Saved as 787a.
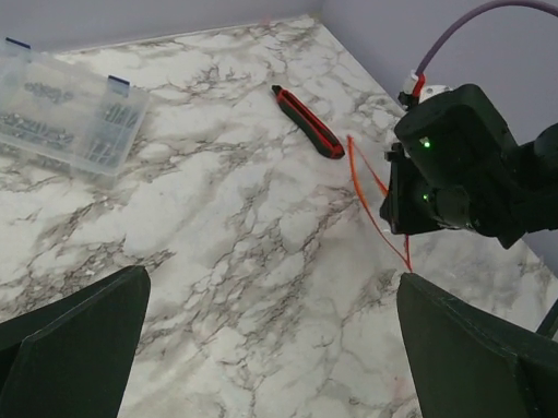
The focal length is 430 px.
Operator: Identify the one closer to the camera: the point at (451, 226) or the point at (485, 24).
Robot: the point at (451, 226)
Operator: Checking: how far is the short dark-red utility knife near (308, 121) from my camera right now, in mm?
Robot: 678 mm
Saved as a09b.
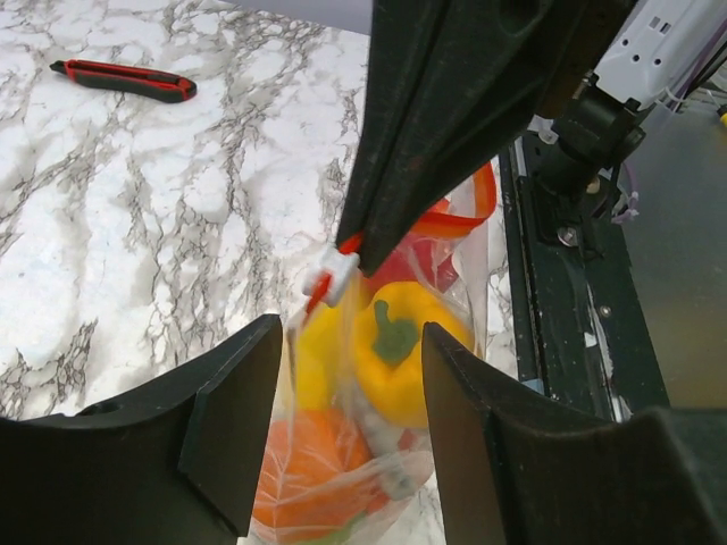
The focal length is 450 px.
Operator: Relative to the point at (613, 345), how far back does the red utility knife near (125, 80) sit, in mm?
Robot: 68 mm
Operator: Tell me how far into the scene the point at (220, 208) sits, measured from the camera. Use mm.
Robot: 459 mm
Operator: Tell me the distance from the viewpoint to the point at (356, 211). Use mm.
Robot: 127 mm
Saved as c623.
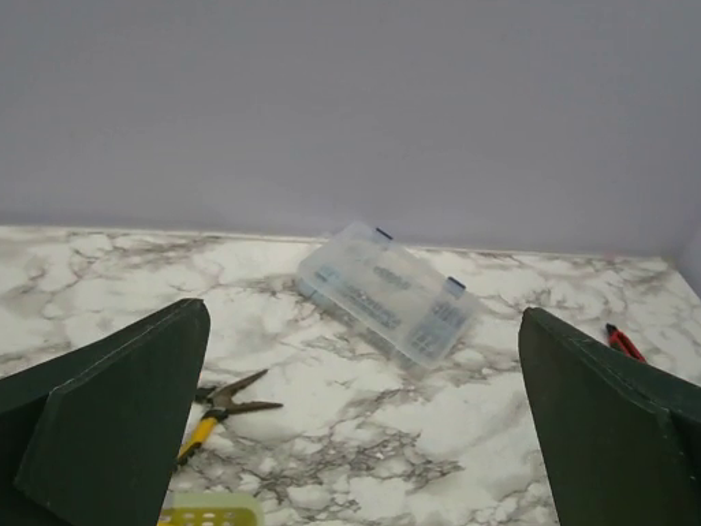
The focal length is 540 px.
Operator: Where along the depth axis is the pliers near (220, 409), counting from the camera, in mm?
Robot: 524 mm
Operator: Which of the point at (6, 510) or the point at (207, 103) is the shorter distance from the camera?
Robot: the point at (6, 510)
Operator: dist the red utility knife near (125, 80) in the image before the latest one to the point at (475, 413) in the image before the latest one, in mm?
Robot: 592 mm
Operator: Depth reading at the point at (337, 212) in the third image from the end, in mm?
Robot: 618 mm
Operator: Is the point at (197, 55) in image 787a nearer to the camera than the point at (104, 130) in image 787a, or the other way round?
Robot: the point at (104, 130) in image 787a
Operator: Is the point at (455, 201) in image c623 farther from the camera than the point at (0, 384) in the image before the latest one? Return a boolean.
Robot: true
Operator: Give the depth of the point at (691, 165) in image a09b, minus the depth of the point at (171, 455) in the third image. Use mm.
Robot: 522 mm
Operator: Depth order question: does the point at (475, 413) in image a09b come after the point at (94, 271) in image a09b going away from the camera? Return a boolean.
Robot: false
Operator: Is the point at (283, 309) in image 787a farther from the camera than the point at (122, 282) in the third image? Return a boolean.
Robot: false
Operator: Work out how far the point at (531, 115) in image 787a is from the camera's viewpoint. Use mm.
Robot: 702 mm
